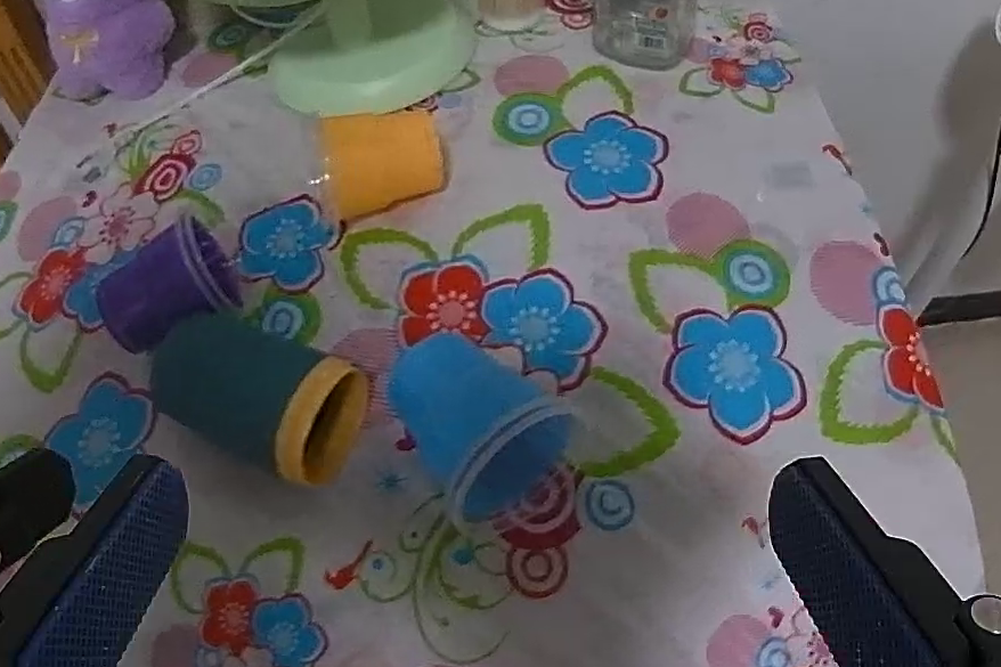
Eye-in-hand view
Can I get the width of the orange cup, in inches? 2.9 inches.
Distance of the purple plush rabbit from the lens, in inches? 20.5 inches.
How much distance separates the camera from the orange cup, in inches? 16.6 inches.
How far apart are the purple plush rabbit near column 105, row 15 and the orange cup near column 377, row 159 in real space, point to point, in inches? 12.5 inches.
